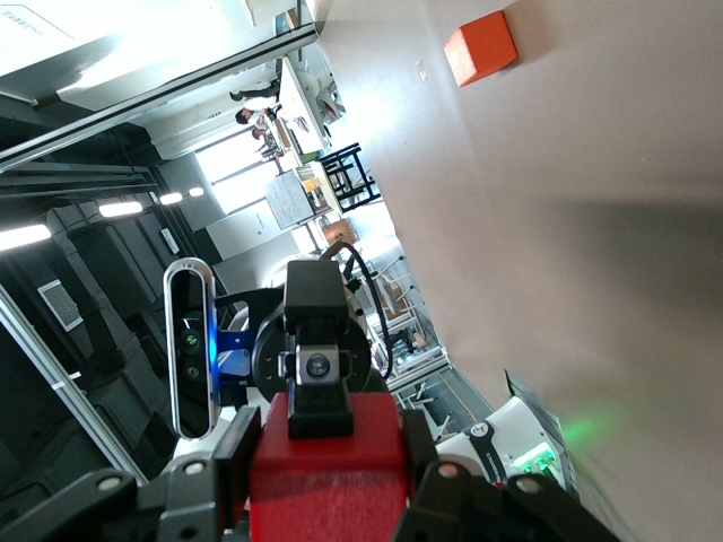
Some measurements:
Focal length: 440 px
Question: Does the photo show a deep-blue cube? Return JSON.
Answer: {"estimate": false}

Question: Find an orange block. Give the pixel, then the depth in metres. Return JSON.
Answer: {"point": [479, 47], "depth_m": 0.423}

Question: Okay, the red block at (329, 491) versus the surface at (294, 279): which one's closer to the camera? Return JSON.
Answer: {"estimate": "red block at (329, 491)"}

